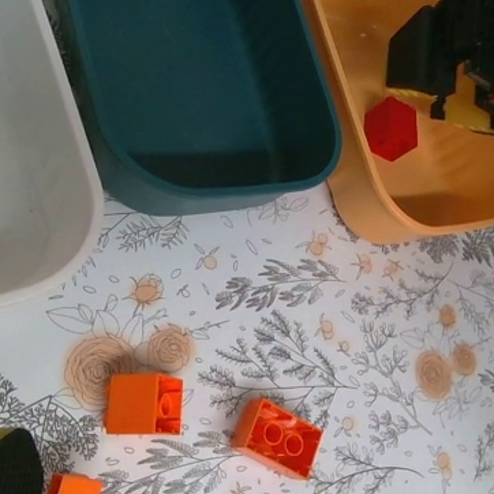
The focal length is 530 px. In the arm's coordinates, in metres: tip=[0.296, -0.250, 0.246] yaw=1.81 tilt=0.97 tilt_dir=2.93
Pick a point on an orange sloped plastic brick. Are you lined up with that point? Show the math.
Orange sloped plastic brick: pixel (276, 438)
Spot straight below the gripper: (60, 466)
Gap right in the image ~ 0.118 m
Gap up in the image ~ 0.015 m
Image right, in the arm's axes = (cos(yaw), sin(yaw)) = (cos(1.81), sin(1.81)) = (-0.237, 0.972)
Image up, in the arm's axes = (-sin(yaw), cos(yaw)) = (-0.972, -0.237)
Move = gap right * image right + gap up * image up = 0.118 * (-0.237, 0.972) + 0.015 * (-0.972, -0.237) = (-0.043, 0.111) m
New position = tip + move = (0.296, -0.250) + (-0.043, 0.111) = (0.253, -0.139) m
Distance to move = sqrt((-0.043)**2 + 0.111**2) = 0.119 m
Lined up (within 0.02 m)? 0.119 >= 0.02, so no
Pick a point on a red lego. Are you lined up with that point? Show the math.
Red lego: pixel (392, 122)
Spot straight below the gripper: (60, 466)
Gap right in the image ~ 0.219 m
Gap up in the image ~ 0.268 m
Image right, in the arm's axes = (cos(yaw), sin(yaw)) = (cos(1.81), sin(1.81)) = (-0.237, 0.972)
Image up, in the arm's axes = (-sin(yaw), cos(yaw)) = (-0.972, -0.237)
Move = gap right * image right + gap up * image up = 0.219 * (-0.237, 0.972) + 0.268 * (-0.972, -0.237) = (-0.312, 0.149) m
New position = tip + move = (0.296, -0.250) + (-0.312, 0.149) = (-0.016, -0.101) m
Distance to move = sqrt((-0.312)**2 + 0.149**2) = 0.346 m
Lined up (within 0.02 m)? 0.346 >= 0.02, so no
